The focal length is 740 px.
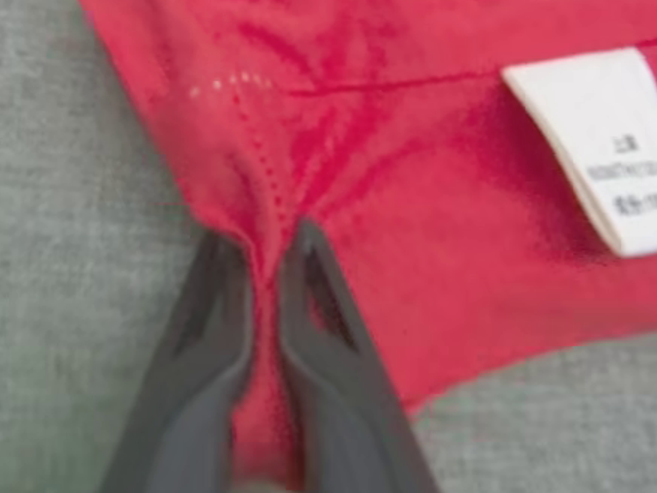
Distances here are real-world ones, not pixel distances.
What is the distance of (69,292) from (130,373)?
0.044ft

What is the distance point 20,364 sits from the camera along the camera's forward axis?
0.092 metres

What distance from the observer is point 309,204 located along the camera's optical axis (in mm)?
103

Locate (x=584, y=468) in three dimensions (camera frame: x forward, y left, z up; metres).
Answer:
(0.115, -0.038, -0.033)

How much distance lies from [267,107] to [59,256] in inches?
1.37

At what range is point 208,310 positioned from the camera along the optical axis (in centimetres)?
8.4

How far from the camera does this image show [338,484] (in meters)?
0.069

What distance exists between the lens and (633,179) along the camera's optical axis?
11.0 centimetres

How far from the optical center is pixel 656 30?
0.127 metres

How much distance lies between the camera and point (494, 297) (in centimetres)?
11.2

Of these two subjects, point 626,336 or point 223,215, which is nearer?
point 223,215

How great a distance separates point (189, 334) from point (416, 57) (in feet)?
0.187

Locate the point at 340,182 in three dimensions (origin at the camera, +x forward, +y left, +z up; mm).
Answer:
(106, -2, 9)

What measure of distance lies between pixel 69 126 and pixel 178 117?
0.017m

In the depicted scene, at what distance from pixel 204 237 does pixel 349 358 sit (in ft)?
0.088

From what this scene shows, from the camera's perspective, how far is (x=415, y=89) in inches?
4.39

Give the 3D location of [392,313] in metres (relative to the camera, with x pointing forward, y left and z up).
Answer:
(0.105, -0.009, -0.009)

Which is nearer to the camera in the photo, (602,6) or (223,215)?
(223,215)

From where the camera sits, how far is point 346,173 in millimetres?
107
